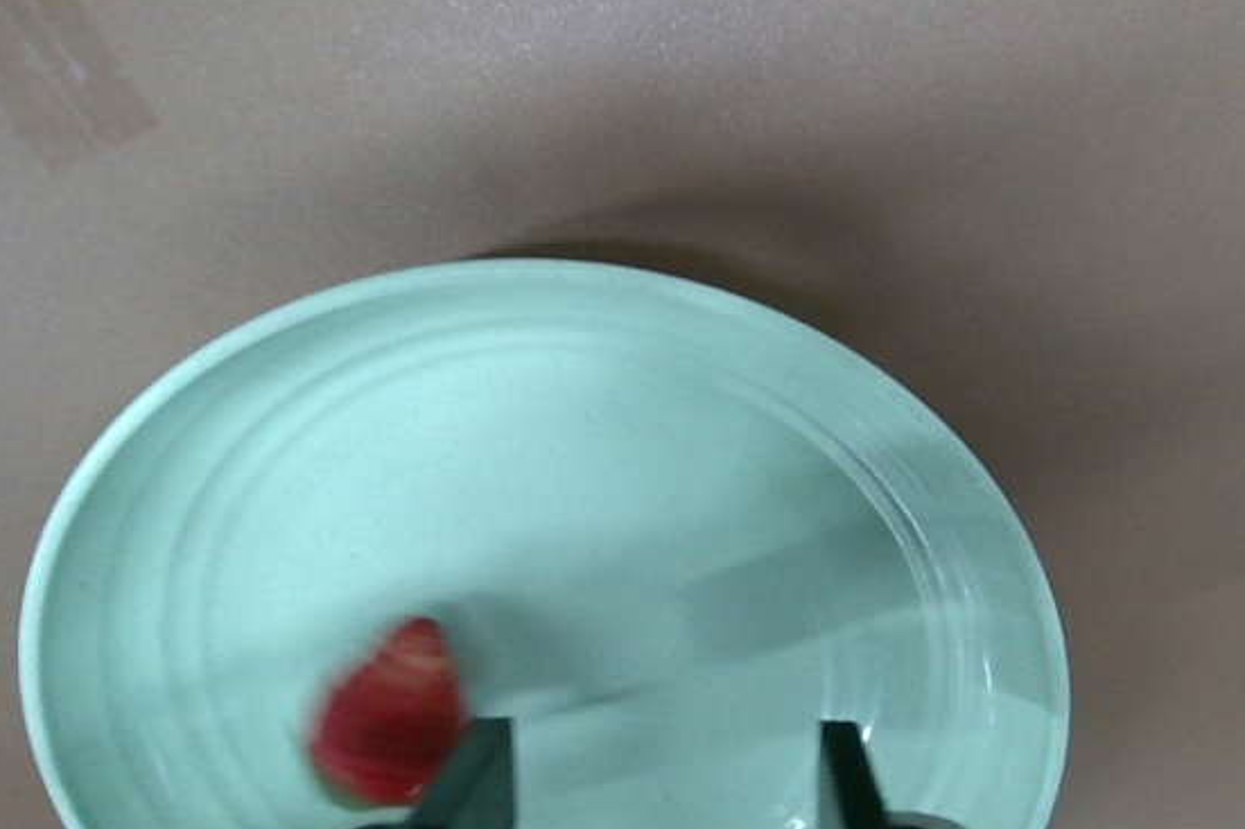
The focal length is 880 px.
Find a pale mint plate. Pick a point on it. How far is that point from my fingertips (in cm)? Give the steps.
Where the fingertips would meet: pixel (663, 763), depth ~ 16.4 cm
Pale mint plate: pixel (690, 536), depth ~ 17.5 cm
Forward = object depth - fingertip depth = 17.5 - 16.4 = 1.1 cm
Right of the fingertips ~ 0.5 cm
Down from the fingertips ~ -4.1 cm
Total distance = sqrt(forward**2 + right**2 + down**2) = sqrt(1.1**2 + 0.5**2 + (-4.1)**2) = 4.3 cm
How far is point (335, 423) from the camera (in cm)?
16.3
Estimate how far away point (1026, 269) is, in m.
0.162
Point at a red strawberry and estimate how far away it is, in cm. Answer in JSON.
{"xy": [392, 717], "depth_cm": 18.4}
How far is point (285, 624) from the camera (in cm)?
17.8
